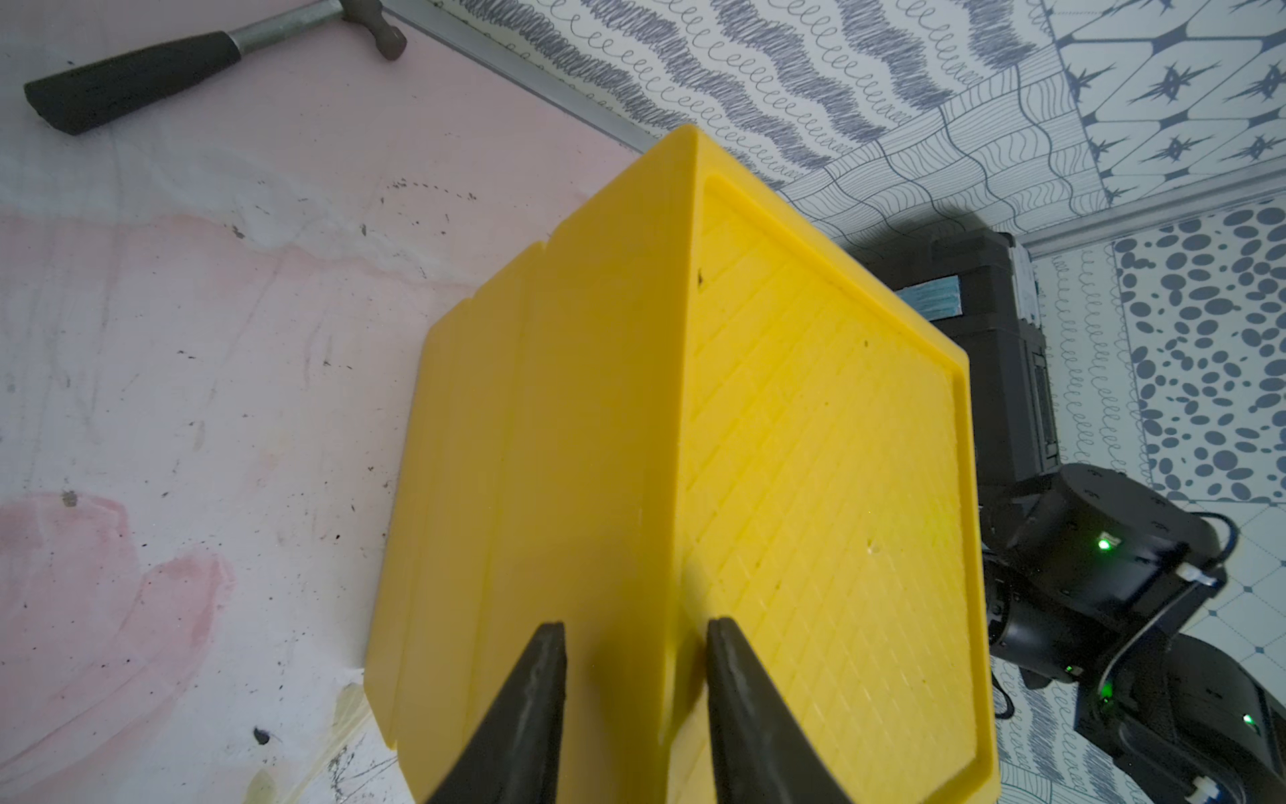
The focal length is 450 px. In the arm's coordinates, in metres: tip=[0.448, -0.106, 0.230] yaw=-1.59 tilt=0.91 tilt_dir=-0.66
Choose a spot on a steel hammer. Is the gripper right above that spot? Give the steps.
Steel hammer: pixel (181, 59)
Where the gripper would land: (637, 648)
Offset right in the image ≈ -0.127 m
Offset up in the image ≈ 0.221 m
Image right, in the arm's axes = (cos(yaw), sin(yaw)) = (cos(-1.59), sin(-1.59)) = (-0.019, -1.000)
Image up, in the arm's axes = (-sin(yaw), cos(yaw)) = (1.000, -0.019)
Move = offset right * image right + offset up * image up = -0.127 * (-0.019, -1.000) + 0.221 * (1.000, -0.019) = (0.223, 0.123) m
Target = tip + move = (0.448, -0.106) + (0.223, 0.123) = (0.671, 0.017) m
Length of the move = sqrt(0.223^2 + 0.123^2) = 0.255 m
Lined up (within 0.02 m)? 0.255 >= 0.02, so no
